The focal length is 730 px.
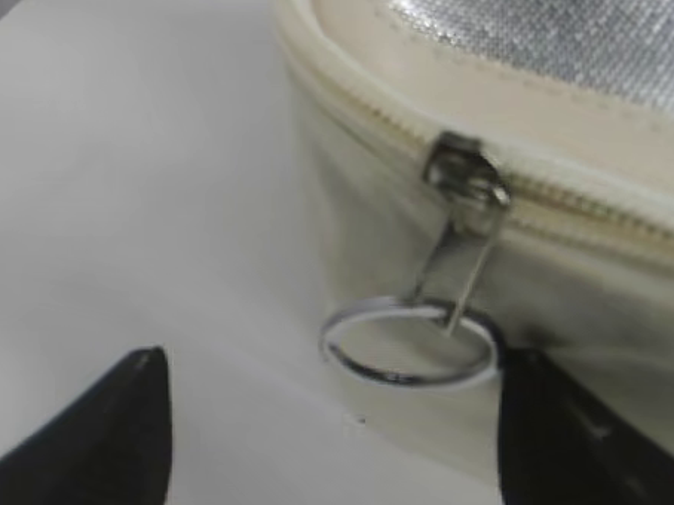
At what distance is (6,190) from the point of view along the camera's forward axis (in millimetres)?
246

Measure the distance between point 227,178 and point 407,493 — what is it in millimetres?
116

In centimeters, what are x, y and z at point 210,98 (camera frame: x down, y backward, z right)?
(-5.7, -26.5, -4.7)

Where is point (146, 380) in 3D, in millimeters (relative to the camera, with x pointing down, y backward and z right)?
(18, -105, -27)

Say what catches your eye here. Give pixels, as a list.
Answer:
- zipper (616, 214)

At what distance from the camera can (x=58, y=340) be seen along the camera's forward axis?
0.214 metres

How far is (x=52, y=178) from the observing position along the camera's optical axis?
24.7 cm

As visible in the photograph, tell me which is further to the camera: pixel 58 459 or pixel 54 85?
pixel 54 85

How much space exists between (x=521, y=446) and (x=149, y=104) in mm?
201

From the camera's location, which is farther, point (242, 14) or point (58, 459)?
point (242, 14)

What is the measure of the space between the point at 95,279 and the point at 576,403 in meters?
0.164

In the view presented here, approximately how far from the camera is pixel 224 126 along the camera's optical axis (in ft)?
0.842

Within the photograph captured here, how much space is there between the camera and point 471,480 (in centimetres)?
18.5

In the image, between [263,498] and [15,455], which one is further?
[263,498]

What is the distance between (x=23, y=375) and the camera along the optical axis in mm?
209

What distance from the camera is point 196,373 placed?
0.205 m

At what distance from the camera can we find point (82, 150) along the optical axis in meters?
0.254
